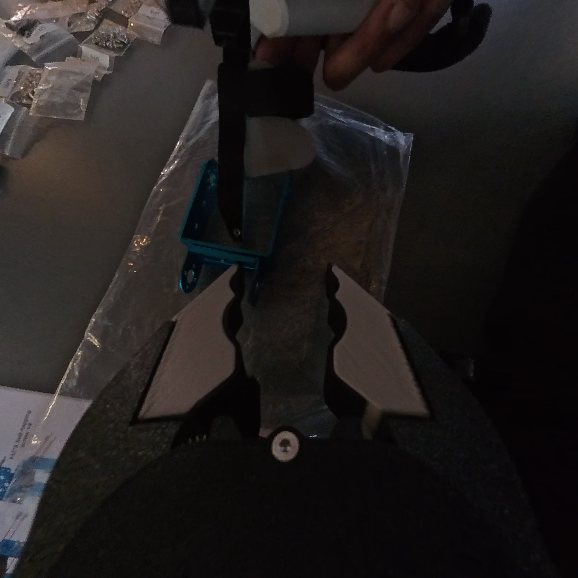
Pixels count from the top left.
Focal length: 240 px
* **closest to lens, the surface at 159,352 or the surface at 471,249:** the surface at 159,352
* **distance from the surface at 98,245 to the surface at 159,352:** 14 cm
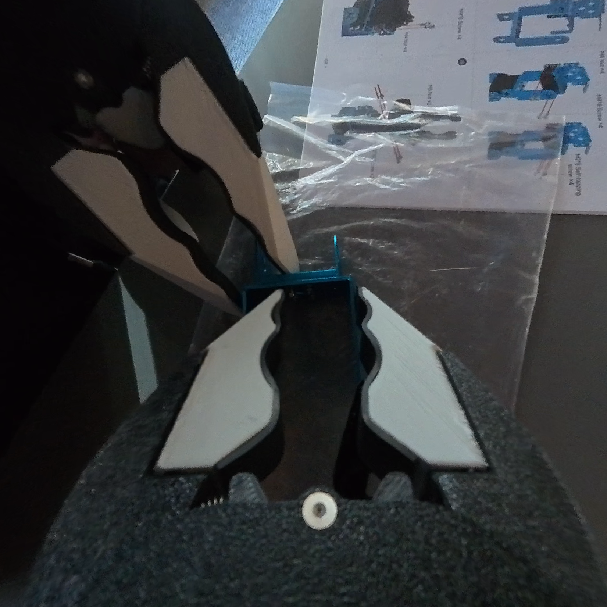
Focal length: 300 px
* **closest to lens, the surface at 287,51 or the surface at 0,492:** the surface at 0,492
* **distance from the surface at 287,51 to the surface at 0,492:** 34 cm
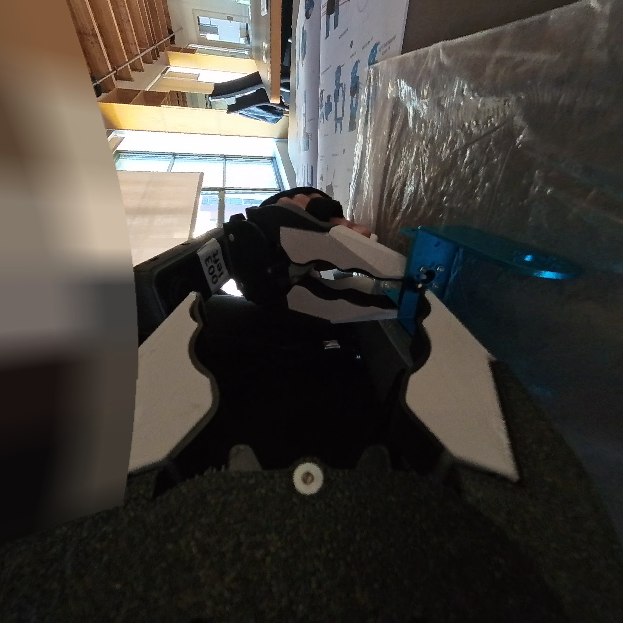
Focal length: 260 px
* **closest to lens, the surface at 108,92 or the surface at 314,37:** the surface at 314,37
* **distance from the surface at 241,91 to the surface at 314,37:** 120 cm
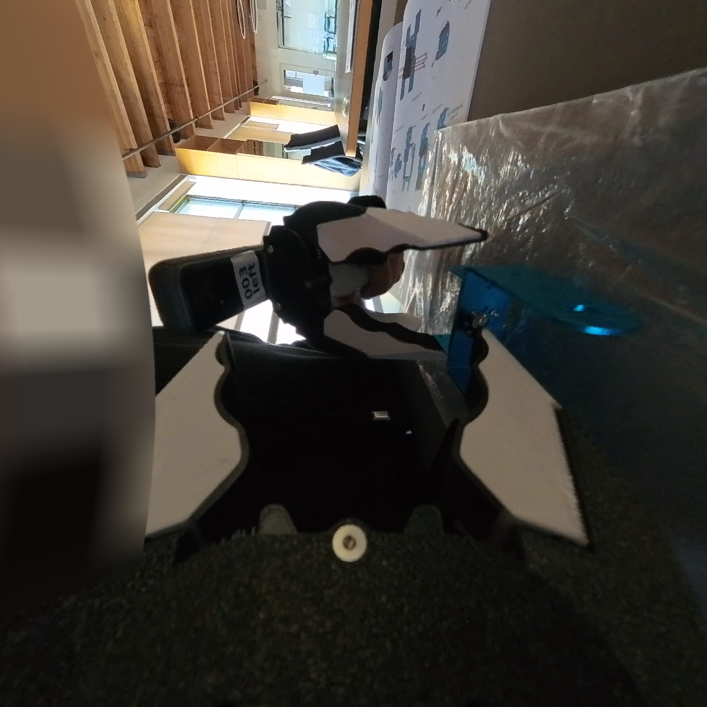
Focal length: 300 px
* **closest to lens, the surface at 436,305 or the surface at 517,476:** the surface at 517,476
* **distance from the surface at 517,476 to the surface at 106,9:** 536 cm
